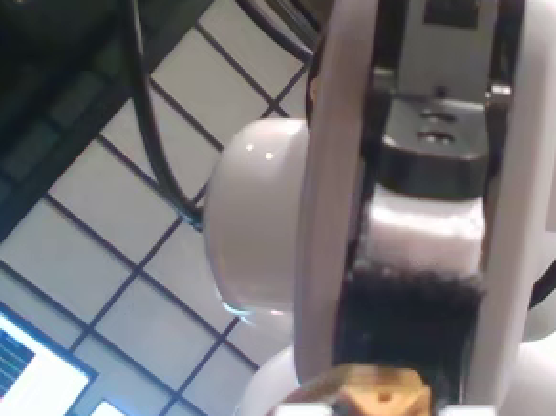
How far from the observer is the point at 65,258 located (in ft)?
13.797

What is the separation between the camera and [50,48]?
13.450ft

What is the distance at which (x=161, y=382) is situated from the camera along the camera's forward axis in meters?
4.440

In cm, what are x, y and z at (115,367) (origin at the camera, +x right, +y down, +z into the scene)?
(-58.2, 57.6, 435.6)

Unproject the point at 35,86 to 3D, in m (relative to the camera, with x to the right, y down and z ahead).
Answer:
(-0.819, -0.415, 4.095)

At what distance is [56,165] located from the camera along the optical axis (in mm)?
4165

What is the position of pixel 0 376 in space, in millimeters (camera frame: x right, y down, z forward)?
(-659, 405, 2931)

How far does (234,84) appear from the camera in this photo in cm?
460.1

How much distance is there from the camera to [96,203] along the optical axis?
424.0cm

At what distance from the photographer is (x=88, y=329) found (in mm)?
4286

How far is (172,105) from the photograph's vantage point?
4.480 metres

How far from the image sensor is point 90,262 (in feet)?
13.954
